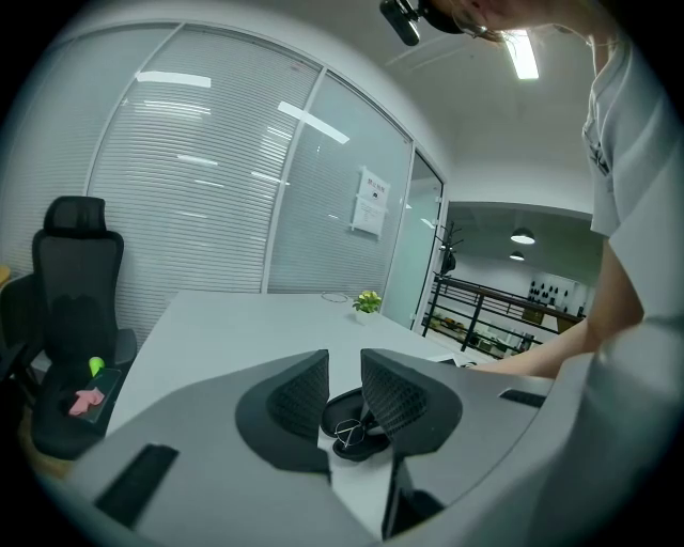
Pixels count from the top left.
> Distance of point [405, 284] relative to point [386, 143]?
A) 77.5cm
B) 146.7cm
B
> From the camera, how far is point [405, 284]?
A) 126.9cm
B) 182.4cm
B
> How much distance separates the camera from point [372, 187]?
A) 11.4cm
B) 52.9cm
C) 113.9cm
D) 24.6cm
C
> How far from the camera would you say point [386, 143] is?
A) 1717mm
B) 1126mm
B
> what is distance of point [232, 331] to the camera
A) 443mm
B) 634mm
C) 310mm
A
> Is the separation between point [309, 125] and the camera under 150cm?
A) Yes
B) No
A
